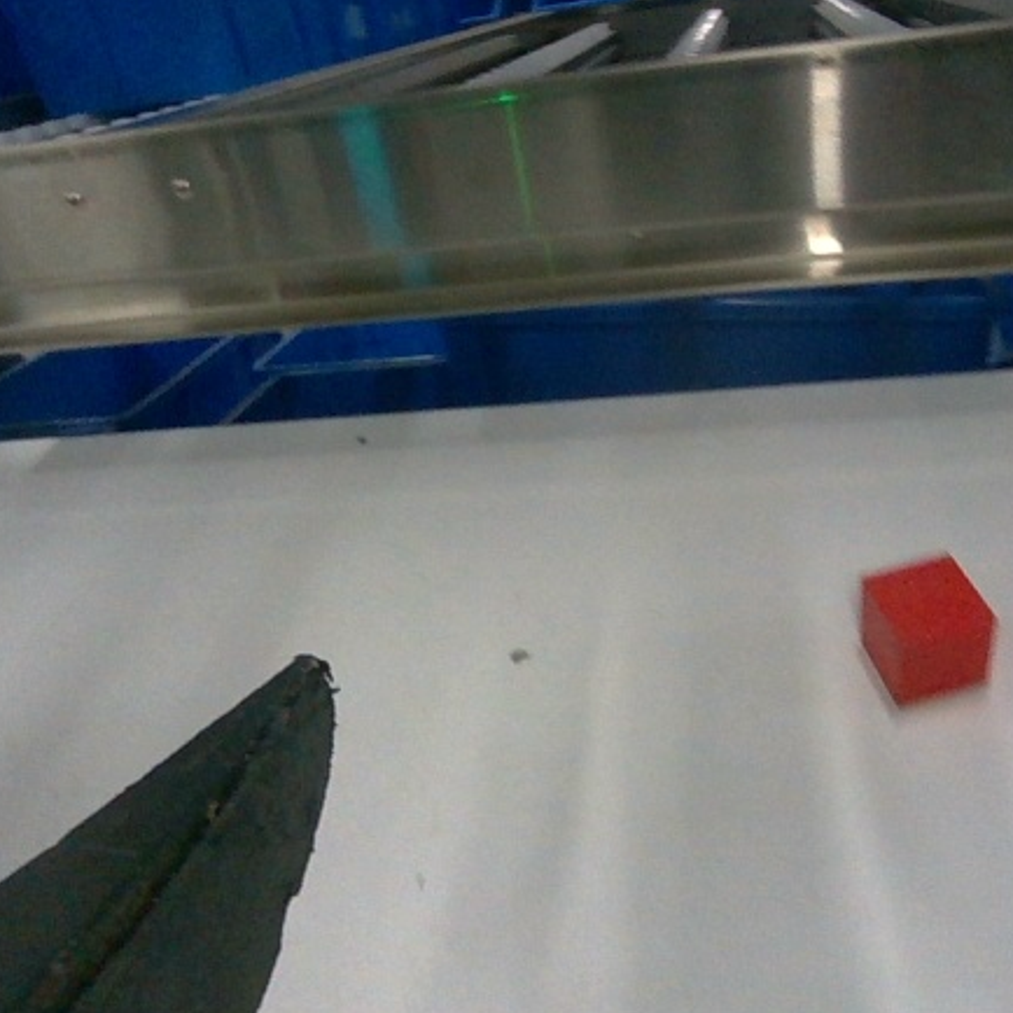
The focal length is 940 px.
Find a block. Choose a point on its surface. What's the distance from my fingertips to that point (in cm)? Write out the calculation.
Where the fingertips would meet: pixel (719, 694), depth ≈ 10.1 cm
Block: pixel (930, 629), depth ≈ 31.9 cm
Forward = object depth - fingertip depth = 31.9 - 10.1 = 21.8 cm
Right of the fingertips ≈ 9.1 cm
Down from the fingertips ≈ 2.7 cm
Distance = √(forward² + right² + down²) = √(21.8² + 9.1² + 2.7²) = 23.8 cm
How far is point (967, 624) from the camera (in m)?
0.318
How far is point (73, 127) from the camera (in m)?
0.885
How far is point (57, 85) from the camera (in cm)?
89.8
